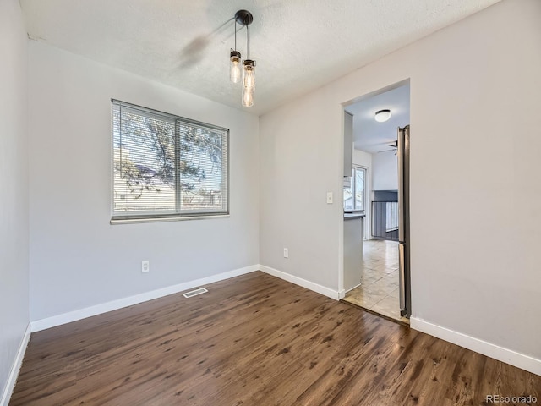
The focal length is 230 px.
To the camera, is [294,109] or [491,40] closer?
[491,40]

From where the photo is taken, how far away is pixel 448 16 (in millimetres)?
1695

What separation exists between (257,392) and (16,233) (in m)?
1.88

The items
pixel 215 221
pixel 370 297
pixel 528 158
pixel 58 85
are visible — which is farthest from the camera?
pixel 215 221

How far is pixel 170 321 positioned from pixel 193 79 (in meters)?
2.54

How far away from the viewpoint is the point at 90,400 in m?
1.30

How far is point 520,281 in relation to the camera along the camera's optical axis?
1.52m

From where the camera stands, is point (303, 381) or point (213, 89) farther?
point (213, 89)

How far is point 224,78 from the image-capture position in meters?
2.52

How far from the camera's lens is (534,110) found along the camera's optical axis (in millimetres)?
1466

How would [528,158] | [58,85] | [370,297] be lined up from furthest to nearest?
[370,297], [58,85], [528,158]

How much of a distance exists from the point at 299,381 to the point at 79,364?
153 cm

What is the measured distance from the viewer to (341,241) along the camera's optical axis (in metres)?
2.64

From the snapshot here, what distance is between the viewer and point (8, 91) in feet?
4.45

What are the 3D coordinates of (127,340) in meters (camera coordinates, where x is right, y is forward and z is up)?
(-1.17, 1.86, -1.12)

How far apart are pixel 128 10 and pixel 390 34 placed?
2.03 m

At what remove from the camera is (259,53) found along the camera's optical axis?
82.8 inches

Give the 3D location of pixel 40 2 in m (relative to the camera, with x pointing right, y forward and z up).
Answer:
(-1.59, 1.58, 1.39)

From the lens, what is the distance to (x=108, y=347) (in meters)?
1.77

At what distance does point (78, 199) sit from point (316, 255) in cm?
258

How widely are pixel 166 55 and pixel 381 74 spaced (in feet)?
6.75

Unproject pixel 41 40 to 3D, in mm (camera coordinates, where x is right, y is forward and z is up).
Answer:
(-1948, 1935, 1386)

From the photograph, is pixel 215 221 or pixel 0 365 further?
pixel 215 221
